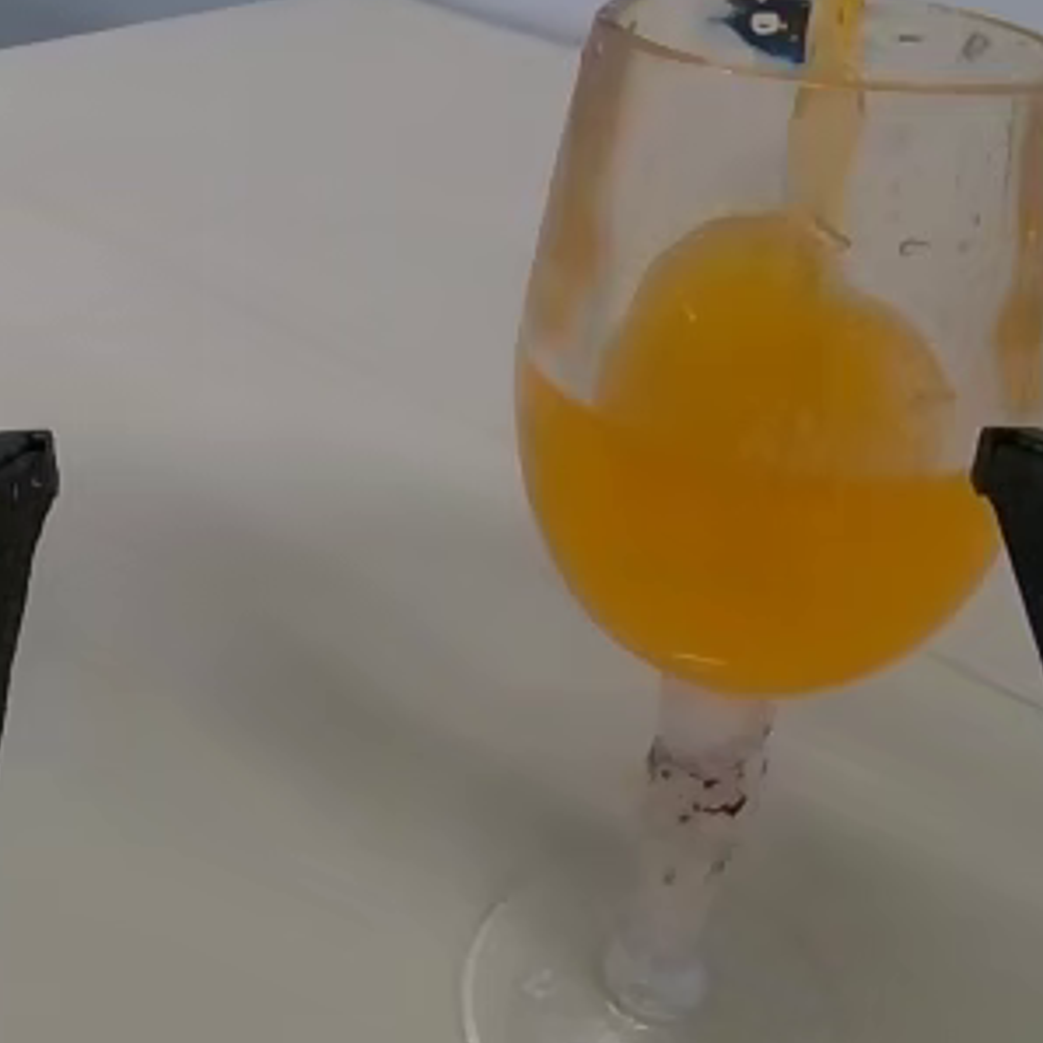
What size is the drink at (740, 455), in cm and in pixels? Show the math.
Physical size ≈ 5.6 cm
Edge pixels: (630, 308), (895, 661)
Apparent size = √((895 − 630)² + (661 − 308)²) = 441 px
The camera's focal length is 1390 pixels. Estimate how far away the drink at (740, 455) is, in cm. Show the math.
Distance from the camera = focal length × physical size ÷ apparent size = 1390 × 5.6 ÷ 441 = 17.7 cm
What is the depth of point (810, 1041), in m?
0.240
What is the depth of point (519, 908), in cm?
26.3
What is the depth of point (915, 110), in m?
0.146
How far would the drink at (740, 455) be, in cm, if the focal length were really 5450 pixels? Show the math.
Distance from the camera = focal length × physical size ÷ apparent size = 5450 × 5.6 ÷ 441 = 69.2 cm
